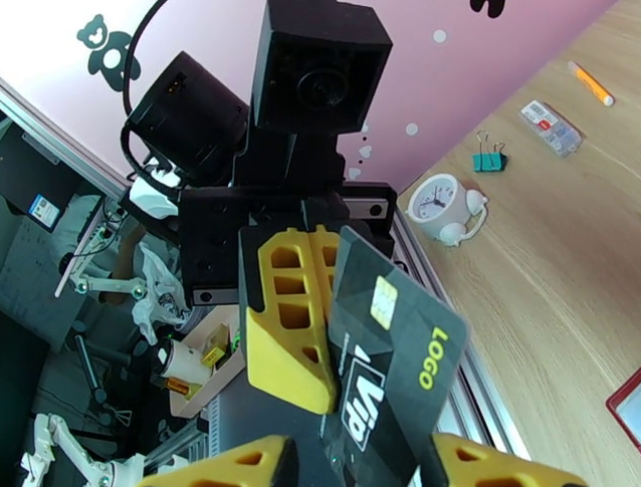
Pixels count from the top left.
**Question:** I need to know which of the point at (247, 438) and the wood-grain table at (582, 229) is farther from the camera. Answer in JSON.
**Answer:** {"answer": "point at (247, 438)"}

**Question:** how far away is the point at (82, 67) from the point at (614, 414)
(in millimetres) Answer in JSON.
**Answer:** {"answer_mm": 842}

**Question:** Let me know the depth of the point at (565, 332). (in millimetres) Answer in JSON.
**Answer:** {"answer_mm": 358}

